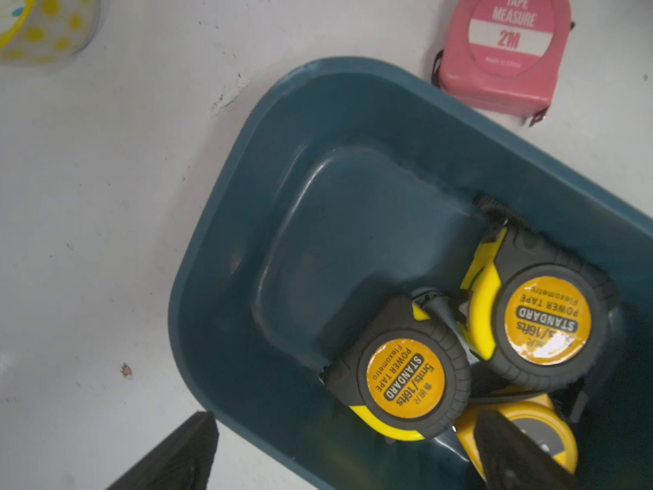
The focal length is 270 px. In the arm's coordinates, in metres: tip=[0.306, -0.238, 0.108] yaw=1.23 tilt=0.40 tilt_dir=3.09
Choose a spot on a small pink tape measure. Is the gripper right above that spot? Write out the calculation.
Small pink tape measure: pixel (500, 56)
Going straight down, the gripper lands at: (341, 326)
Offset right in the picture ≈ 0.084 m
Offset up in the picture ≈ 0.146 m
Picture right, in the arm's axes = (cos(yaw), sin(yaw)) = (cos(1.23), sin(1.23)) = (0.334, 0.942)
Picture up, in the arm's axes = (-sin(yaw), cos(yaw)) = (-0.942, 0.334)
Move = offset right · picture right + offset up · picture up = 0.084 · (0.334, 0.942) + 0.146 · (-0.942, 0.334) = (-0.109, 0.128) m
Goal = tip + move = (0.306, -0.238) + (-0.109, 0.128) = (0.197, -0.110) m
Distance to move = √((-0.109)² + 0.128²) = 0.168 m
Lined up (within 0.02 m)? 0.168 ≥ 0.02, so no
